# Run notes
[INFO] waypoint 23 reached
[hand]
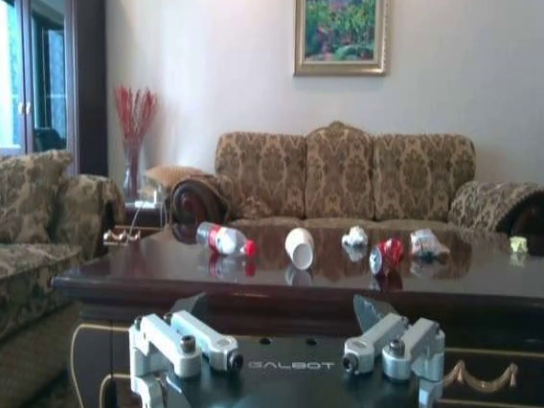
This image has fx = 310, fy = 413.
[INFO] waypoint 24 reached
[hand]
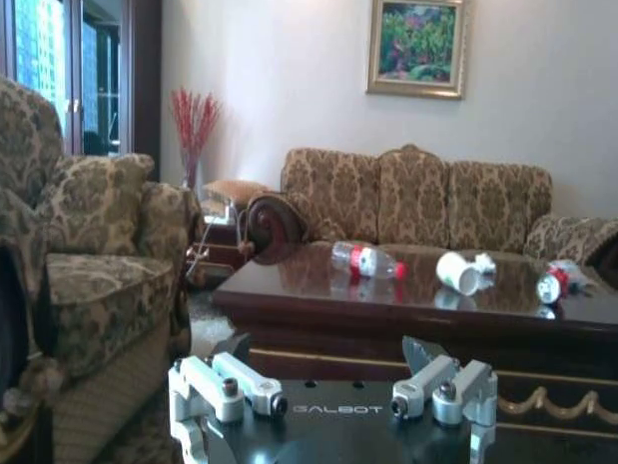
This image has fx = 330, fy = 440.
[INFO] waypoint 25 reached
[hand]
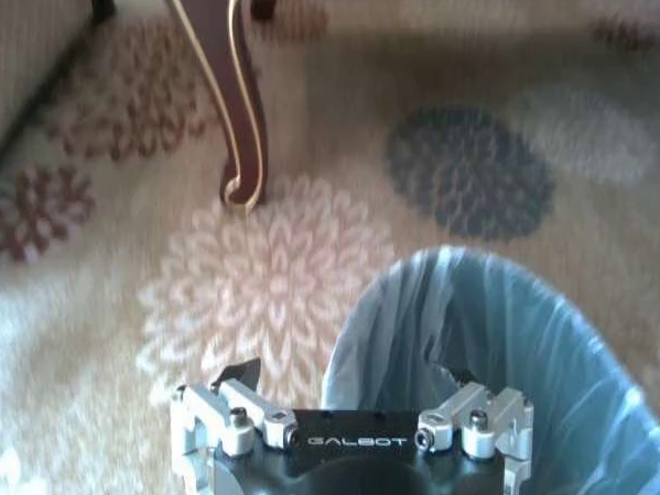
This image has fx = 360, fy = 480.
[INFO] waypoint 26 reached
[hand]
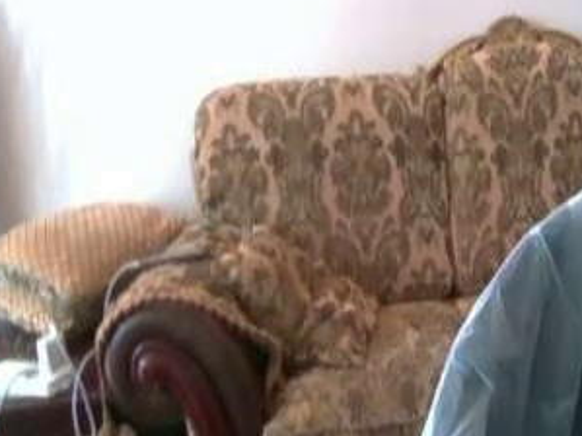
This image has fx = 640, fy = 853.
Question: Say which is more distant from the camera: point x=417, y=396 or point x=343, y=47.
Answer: point x=343, y=47

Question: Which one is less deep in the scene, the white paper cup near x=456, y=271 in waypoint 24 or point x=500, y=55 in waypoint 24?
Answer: the white paper cup near x=456, y=271 in waypoint 24

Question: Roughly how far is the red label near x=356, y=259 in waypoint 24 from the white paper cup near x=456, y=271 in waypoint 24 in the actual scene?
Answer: ~0.27 meters

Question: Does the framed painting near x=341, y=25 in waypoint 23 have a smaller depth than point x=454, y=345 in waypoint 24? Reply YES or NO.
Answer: NO

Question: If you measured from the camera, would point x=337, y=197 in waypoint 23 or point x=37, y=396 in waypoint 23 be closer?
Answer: point x=37, y=396 in waypoint 23

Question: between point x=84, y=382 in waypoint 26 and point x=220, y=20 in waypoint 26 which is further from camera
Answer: point x=220, y=20 in waypoint 26

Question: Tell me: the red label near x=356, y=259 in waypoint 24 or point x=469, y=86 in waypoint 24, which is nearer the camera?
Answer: the red label near x=356, y=259 in waypoint 24

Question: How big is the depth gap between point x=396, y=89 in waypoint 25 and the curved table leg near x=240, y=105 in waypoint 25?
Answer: ~0.37 meters

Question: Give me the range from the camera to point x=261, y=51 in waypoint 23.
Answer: ~2.93 meters

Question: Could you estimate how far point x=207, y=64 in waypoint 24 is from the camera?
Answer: ~2.97 meters

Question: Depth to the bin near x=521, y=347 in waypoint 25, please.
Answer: ~0.33 meters

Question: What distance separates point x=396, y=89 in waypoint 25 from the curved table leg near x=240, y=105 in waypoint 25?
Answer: ~0.53 meters

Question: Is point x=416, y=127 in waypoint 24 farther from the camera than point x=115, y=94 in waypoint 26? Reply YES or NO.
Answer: YES

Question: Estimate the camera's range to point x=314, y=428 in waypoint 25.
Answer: ~0.14 meters

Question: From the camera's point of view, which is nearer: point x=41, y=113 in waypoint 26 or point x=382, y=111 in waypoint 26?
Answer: point x=382, y=111 in waypoint 26

